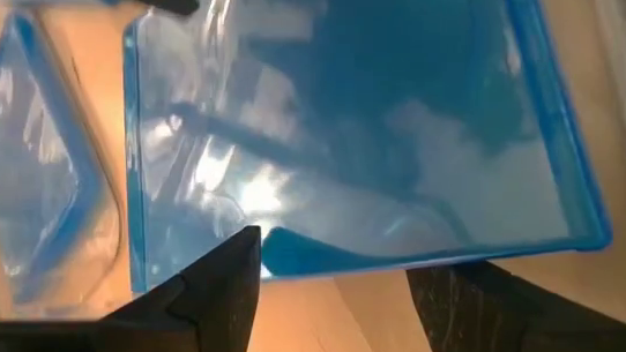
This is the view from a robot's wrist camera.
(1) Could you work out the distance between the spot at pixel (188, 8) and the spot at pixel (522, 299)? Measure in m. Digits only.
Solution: 0.134
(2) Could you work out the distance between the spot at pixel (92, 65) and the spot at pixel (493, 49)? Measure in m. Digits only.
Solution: 0.248
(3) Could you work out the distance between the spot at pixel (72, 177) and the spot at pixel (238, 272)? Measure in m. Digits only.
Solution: 0.224
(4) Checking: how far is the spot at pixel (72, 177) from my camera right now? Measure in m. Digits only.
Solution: 0.245
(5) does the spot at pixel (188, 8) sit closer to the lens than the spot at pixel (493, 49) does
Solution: Nope
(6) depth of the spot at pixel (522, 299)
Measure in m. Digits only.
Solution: 0.065
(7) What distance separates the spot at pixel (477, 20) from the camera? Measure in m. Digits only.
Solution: 0.111
